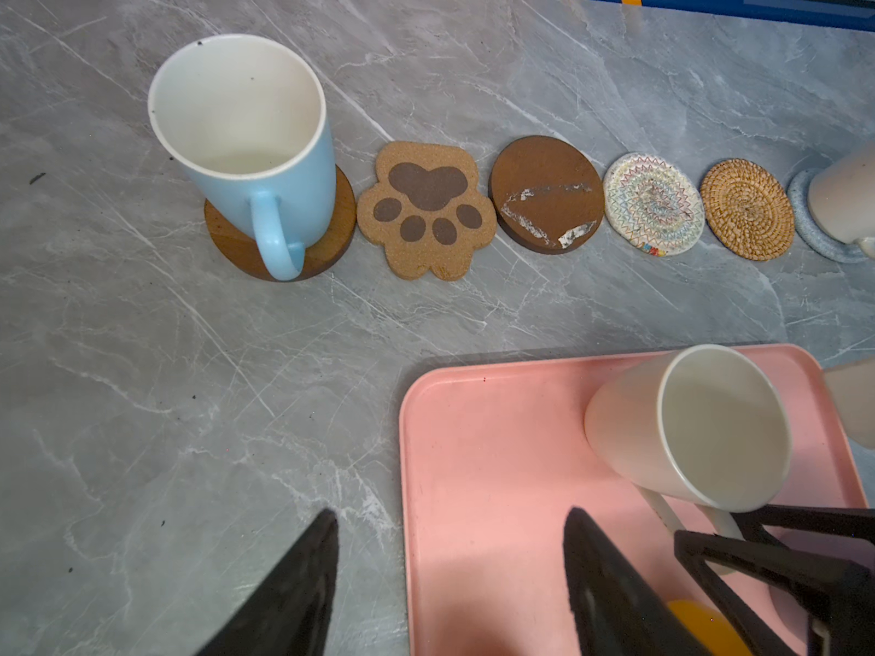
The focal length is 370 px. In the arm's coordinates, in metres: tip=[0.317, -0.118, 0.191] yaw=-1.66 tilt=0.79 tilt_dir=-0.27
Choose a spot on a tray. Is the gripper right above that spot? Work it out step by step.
Tray: pixel (500, 463)
Where the gripper would land: (406, 480)
Error right in the image ≈ 0.069 m
Error up in the image ≈ 0.009 m
Image right, in the arm's axes = (cos(yaw), sin(yaw)) = (cos(-1.66), sin(-1.66)) = (-0.089, -0.996)
Image up, in the arm's axes = (-sin(yaw), cos(yaw)) = (0.996, -0.089)
Move = error right · image right + error up · image up = 0.069 · (-0.089, -0.996) + 0.009 · (0.996, -0.089) = (0.003, -0.070) m
New position = tip + move = (0.317, -0.118) + (0.003, -0.070) = (0.320, -0.188) m
Distance to move = √(0.003² + (-0.070)²) = 0.070 m
Lined up (within 0.02 m)? 0.070 ≥ 0.02, so no
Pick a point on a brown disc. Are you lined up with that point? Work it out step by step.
Brown disc: pixel (544, 185)
Where the gripper would land: (406, 480)
Error right in the image ≈ 0.116 m
Error up in the image ≈ 0.231 m
Image right, in the arm's axes = (cos(yaw), sin(yaw)) = (cos(-1.66), sin(-1.66)) = (-0.089, -0.996)
Image up, in the arm's axes = (-sin(yaw), cos(yaw)) = (0.996, -0.089)
Move = error right · image right + error up · image up = 0.116 · (-0.089, -0.996) + 0.231 · (0.996, -0.089) = (0.220, -0.136) m
New position = tip + move = (0.317, -0.118) + (0.220, -0.136) = (0.537, -0.254) m
Distance to move = √(0.220² + (-0.136)²) = 0.259 m
Lined up (within 0.02 m)? 0.259 ≥ 0.02, so no
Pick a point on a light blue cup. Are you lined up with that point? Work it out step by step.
Light blue cup: pixel (238, 107)
Where the gripper would land: (406, 480)
Error right in the image ≈ -0.114 m
Error up in the image ≈ 0.207 m
Image right, in the arm's axes = (cos(yaw), sin(yaw)) = (cos(-1.66), sin(-1.66)) = (-0.089, -0.996)
Image up, in the arm's axes = (-sin(yaw), cos(yaw)) = (0.996, -0.089)
Move = error right · image right + error up · image up = -0.114 · (-0.089, -0.996) + 0.207 · (0.996, -0.089) = (0.216, 0.095) m
New position = tip + move = (0.317, -0.118) + (0.216, 0.095) = (0.533, -0.023) m
Distance to move = √(0.216² + 0.095²) = 0.236 m
Lined up (within 0.02 m)? 0.236 ≥ 0.02, so no
